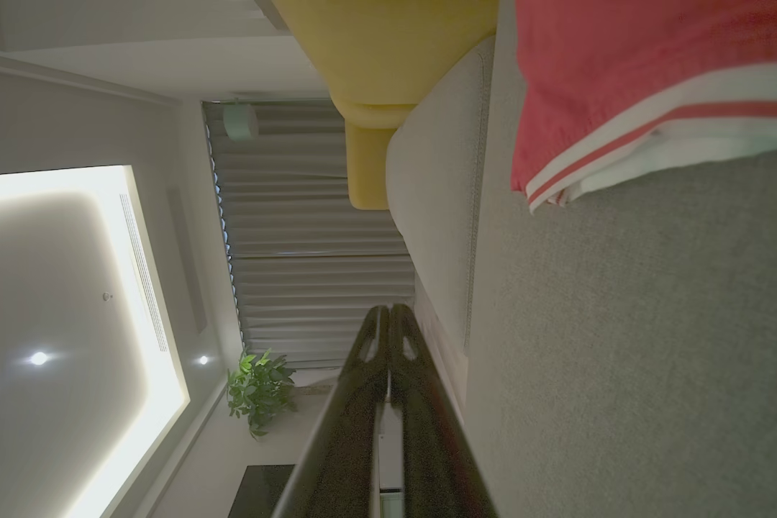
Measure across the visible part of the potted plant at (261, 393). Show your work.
Actual span ~ 62.6 cm
Edges: (226, 396), (291, 392)
Span in the image = sqrt((291 - 226)**2 + (396 - 392)**2) = 65 px
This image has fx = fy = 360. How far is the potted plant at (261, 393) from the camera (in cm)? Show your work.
Depth = focal length * actual span / span in the image = 360 * 62.6 / 65 = 346.7 cm
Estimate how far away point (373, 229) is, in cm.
377.4
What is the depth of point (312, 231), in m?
3.767
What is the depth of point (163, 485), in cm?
269.1
